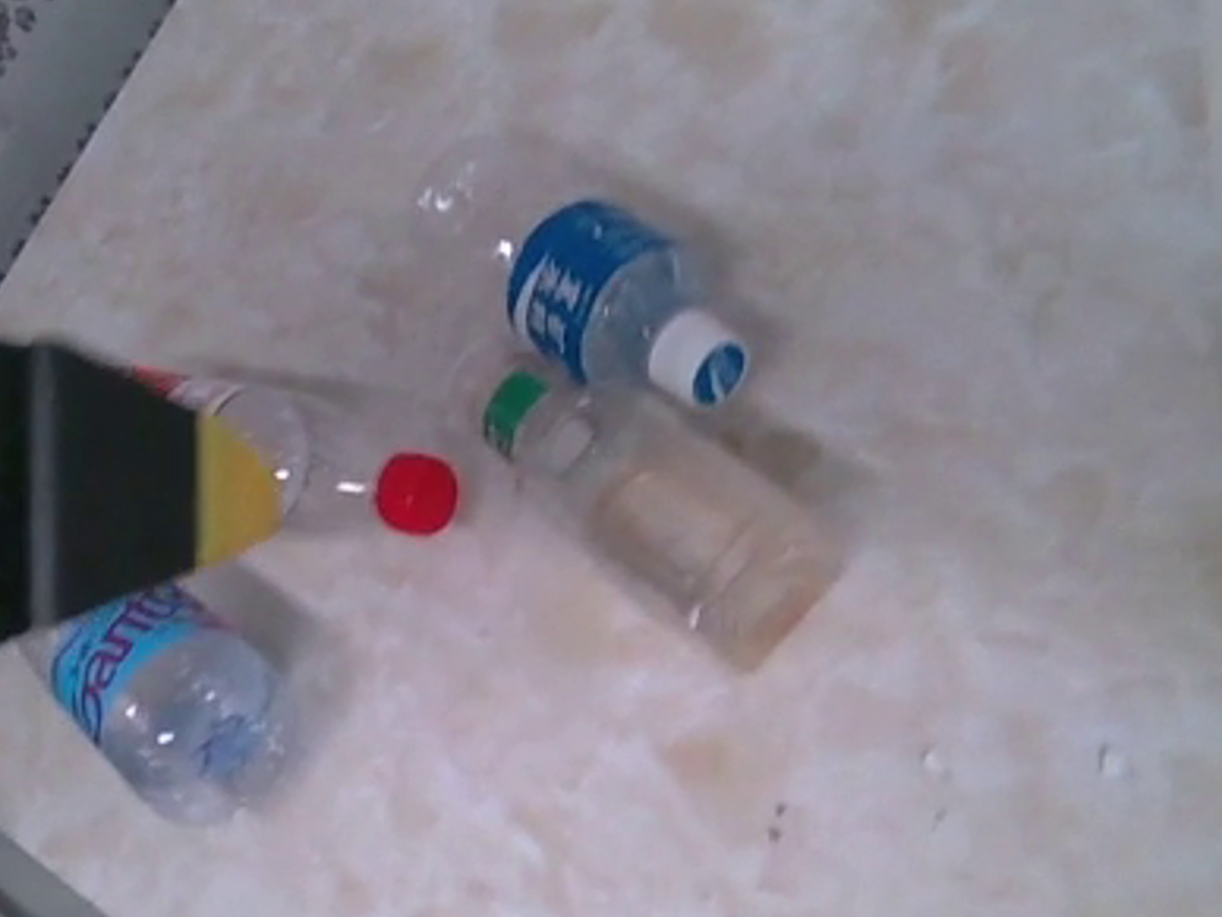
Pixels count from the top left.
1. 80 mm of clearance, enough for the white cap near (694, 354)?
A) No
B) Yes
B) Yes
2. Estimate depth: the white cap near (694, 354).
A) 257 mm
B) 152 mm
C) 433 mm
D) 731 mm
C) 433 mm
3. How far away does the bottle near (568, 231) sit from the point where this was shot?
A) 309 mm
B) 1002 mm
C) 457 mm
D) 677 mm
C) 457 mm
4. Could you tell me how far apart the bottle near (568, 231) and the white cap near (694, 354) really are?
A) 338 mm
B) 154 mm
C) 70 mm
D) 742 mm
C) 70 mm
